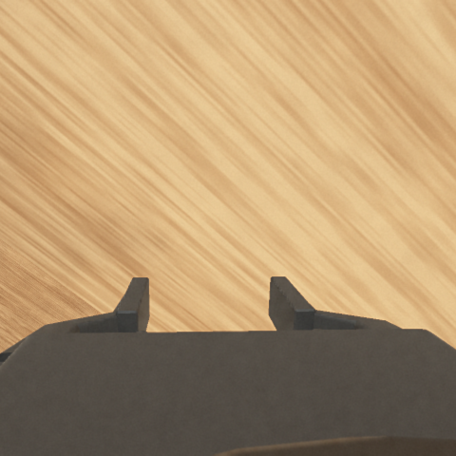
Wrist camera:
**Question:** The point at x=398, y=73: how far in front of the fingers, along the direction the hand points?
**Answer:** 4.1 centimetres

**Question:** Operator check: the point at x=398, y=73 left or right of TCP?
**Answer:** right

